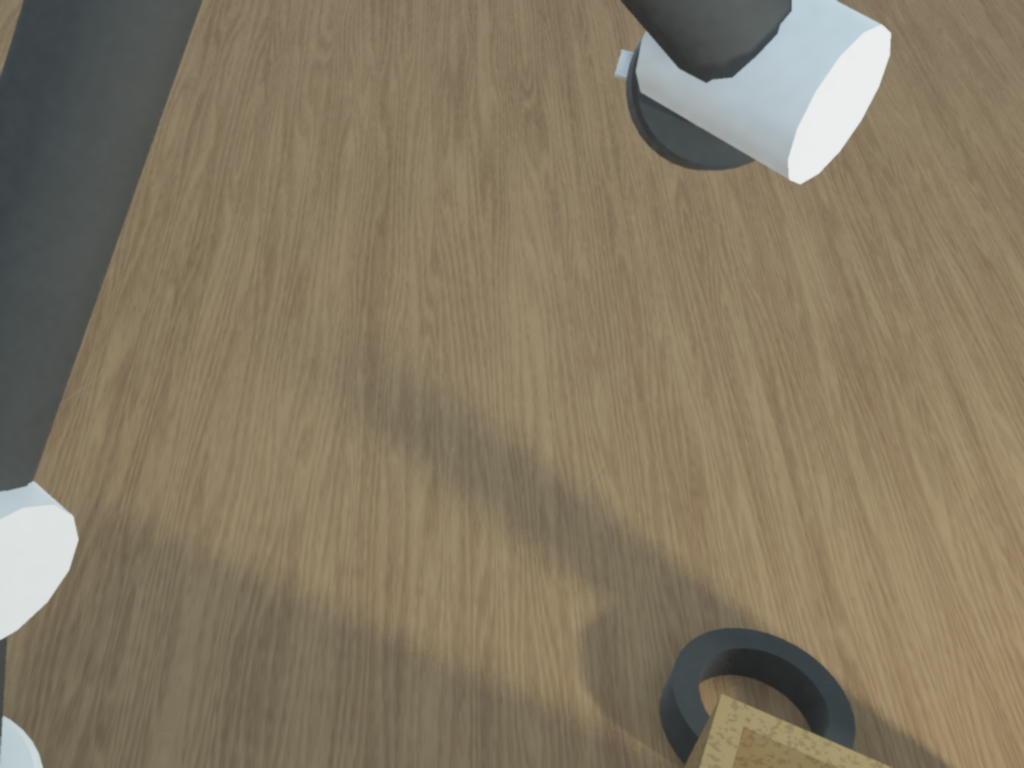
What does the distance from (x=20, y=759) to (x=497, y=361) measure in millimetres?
471

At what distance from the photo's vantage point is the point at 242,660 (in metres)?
0.791

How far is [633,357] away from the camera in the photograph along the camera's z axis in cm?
109.5

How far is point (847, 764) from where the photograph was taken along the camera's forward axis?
676 mm

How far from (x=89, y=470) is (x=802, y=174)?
48.0 cm

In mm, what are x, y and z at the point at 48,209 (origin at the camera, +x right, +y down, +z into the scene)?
(-151, -57, 484)

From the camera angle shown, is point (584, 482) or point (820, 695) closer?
point (820, 695)

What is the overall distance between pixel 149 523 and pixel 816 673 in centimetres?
39.2

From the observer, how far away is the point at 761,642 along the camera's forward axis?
0.862 m

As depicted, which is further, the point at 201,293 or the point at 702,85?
the point at 201,293

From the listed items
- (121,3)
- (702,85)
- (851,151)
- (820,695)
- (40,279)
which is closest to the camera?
(121,3)

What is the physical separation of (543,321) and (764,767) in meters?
0.480

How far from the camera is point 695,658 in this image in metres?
0.839

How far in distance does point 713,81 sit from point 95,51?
0.756ft

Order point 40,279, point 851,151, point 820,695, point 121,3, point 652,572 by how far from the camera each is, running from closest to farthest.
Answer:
point 121,3
point 40,279
point 820,695
point 652,572
point 851,151

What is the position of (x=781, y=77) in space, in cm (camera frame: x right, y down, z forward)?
(10.0, -11.3, 55.0)

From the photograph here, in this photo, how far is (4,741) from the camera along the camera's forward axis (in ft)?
2.222

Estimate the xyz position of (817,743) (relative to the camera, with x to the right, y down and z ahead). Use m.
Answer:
(0.140, 0.165, 0.682)

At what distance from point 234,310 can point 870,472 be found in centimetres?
46.1

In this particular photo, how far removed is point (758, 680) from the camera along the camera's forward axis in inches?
34.30

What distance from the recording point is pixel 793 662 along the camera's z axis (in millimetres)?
856

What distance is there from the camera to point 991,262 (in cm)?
134.7

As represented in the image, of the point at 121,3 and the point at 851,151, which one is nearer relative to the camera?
the point at 121,3
